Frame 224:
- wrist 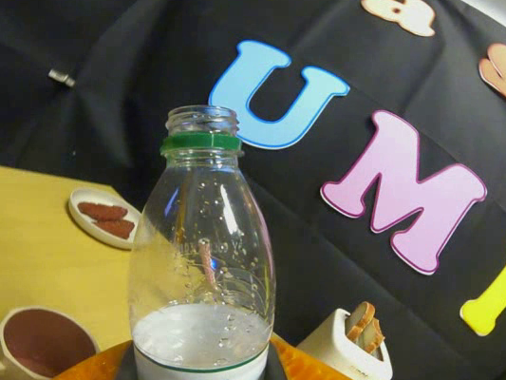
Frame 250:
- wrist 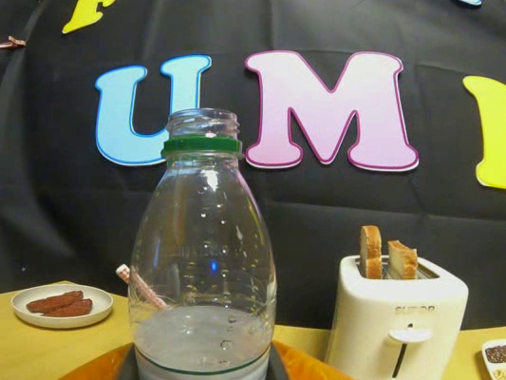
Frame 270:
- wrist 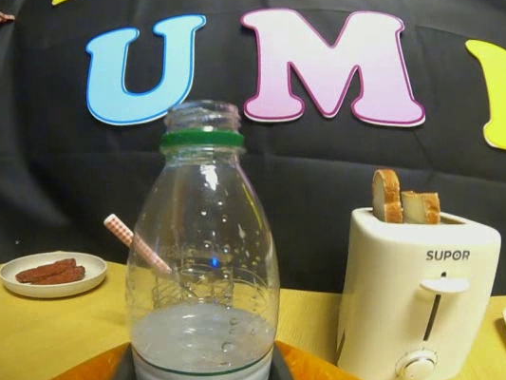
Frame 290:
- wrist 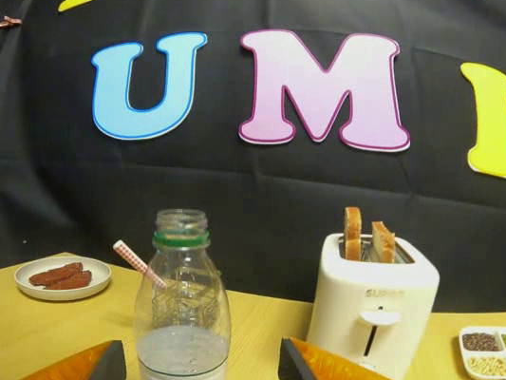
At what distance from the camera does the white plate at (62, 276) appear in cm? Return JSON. {"result_cm": 49.3}
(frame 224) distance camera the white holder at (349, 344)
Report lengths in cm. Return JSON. {"result_cm": 32.6}
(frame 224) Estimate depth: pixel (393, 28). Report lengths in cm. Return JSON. {"result_cm": 70.2}
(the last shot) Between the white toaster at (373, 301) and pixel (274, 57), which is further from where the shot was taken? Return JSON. {"result": "pixel (274, 57)"}
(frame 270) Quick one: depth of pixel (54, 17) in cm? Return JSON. {"result_cm": 69.5}
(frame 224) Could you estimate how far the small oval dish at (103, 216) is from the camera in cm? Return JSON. {"result_cm": 60.3}
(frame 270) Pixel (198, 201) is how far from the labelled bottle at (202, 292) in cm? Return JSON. {"result_cm": 3.4}
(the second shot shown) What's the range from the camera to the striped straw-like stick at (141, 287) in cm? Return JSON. {"result_cm": 9.8}
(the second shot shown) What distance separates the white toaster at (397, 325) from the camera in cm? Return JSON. {"result_cm": 19.7}
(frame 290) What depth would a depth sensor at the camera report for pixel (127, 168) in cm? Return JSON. {"result_cm": 66.8}
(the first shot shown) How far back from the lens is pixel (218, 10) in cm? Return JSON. {"result_cm": 83.4}
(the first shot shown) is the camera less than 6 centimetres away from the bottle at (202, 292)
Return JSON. {"result": false}
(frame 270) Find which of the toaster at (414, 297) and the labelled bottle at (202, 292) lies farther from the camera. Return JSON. {"result": "toaster"}
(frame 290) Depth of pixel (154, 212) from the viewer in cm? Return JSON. {"result_cm": 65.3}
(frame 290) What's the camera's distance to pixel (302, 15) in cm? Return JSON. {"result_cm": 57.9}
